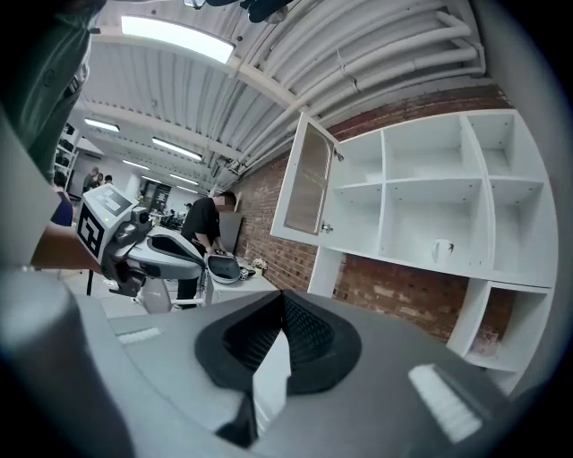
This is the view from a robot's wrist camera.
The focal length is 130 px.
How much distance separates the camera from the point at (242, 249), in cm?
245.1
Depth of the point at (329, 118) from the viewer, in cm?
121.3
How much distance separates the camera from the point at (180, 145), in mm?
2920
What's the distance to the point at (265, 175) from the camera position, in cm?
245.2
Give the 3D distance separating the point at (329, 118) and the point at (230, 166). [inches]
105.5
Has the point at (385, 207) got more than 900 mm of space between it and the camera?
no
